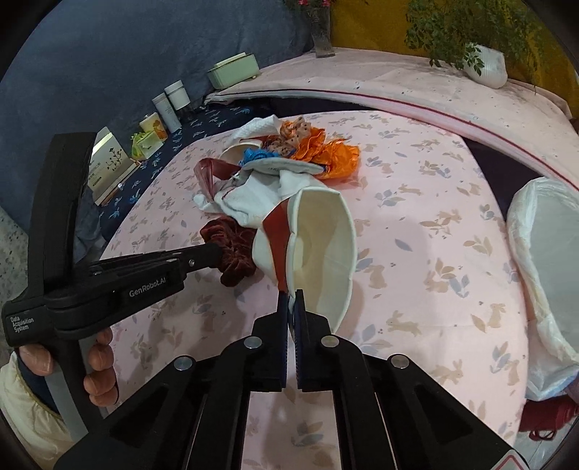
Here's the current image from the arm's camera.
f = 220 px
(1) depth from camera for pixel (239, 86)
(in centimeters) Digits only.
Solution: 65.3
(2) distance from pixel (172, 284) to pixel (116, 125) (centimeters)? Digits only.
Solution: 96.2
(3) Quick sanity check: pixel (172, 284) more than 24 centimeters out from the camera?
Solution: nope
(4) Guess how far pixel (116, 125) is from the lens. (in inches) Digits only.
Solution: 24.1
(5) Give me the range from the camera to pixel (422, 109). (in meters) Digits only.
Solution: 0.299
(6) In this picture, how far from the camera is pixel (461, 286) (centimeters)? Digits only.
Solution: 15.2
